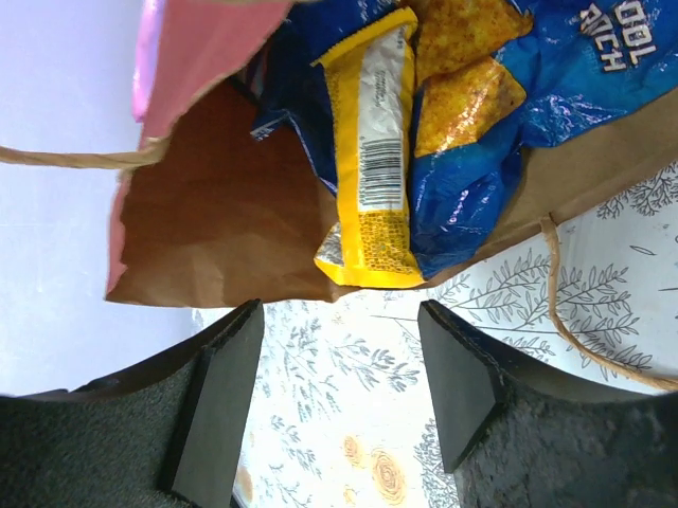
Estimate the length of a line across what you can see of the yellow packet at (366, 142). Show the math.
Actual size ≈ 12.1 cm
Endpoints: (364, 27), (369, 286)
Size in pixels = √((369 - 364)² + (286 - 27)²) = 259 px
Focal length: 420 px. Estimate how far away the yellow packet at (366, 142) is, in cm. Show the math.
Depth = focal length × actual size / size in pixels = 420 × 12.1 / 259 = 19.6 cm
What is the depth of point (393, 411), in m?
0.28
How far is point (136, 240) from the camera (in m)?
0.20
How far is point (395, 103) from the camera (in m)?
0.18
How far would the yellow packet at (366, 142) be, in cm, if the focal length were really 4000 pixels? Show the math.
Depth = focal length × actual size / size in pixels = 4000 × 12.1 / 259 = 186.9 cm
